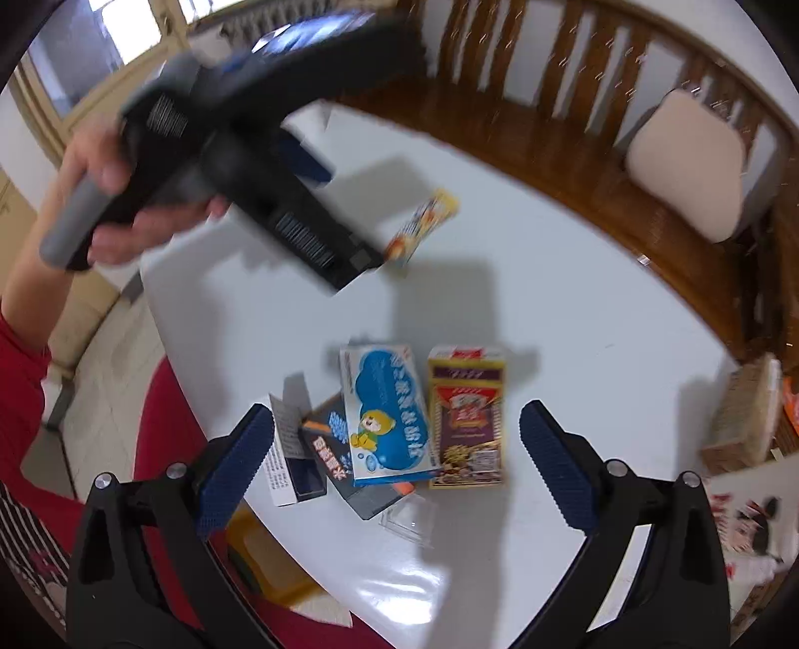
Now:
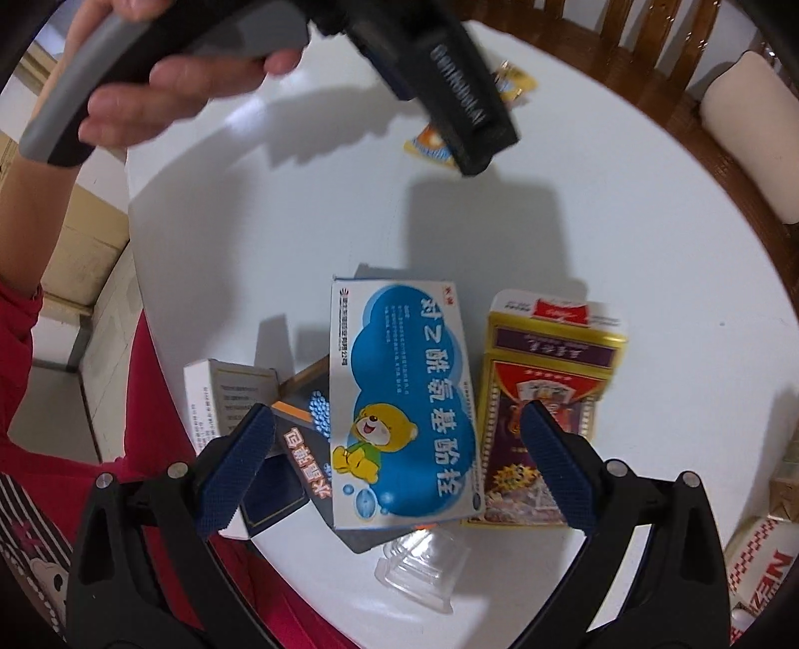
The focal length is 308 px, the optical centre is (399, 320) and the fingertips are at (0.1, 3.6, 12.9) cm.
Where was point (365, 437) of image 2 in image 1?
[367, 428]
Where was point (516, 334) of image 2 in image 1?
[444, 369]
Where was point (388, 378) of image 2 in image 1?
[376, 397]
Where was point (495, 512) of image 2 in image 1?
[449, 477]
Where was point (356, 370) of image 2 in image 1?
[359, 394]
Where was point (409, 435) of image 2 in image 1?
[390, 425]
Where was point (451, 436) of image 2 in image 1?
[414, 425]
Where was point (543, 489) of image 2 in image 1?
[477, 460]
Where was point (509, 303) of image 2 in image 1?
[439, 352]
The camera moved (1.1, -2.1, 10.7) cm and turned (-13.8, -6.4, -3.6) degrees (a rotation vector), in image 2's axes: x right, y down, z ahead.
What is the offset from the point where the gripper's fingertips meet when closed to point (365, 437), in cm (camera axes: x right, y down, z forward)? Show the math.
Same point in image 1: (367, 428)
Lens distortion: small
Corrected for the turn = (367, 428) rotated by (13.8, 6.4, 3.6) degrees = (398, 348)
Parallax in y = 348 - 437 = -89 px
Pixels from centre = 348 - 320 = 28 px
Depth = (focal length * move down - pixels from centre * move ahead) / parallax = (308 * (-2.1) - 28 * 10.7) / (-89) = (-646.8 - 299.6) / (-89) = -946.4 / (-89) = 10.6 cm
Right of the camera: about -1.2 cm
Down from the camera: about 4.3 cm
From the fingertips = (right, down, depth) - fingertips = (-1.2, 4.3, 10.6) - (0.1, 3.6, 12.9) = (-1.3, 0.7, -2.3) cm
Between the fingers? yes
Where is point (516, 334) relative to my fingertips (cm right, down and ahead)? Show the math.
Same point in image 1: (444, 369)
Lens distortion: too large to triangulate
Depth: about 11.8 cm
Right of the camera: about 4.7 cm
Down from the camera: about 0.6 cm
From the fingertips = (right, down, depth) - fingertips = (4.7, 0.6, 11.8) - (0.1, 3.6, 12.9) = (4.6, -3.0, -1.1) cm
Between the fingers? no
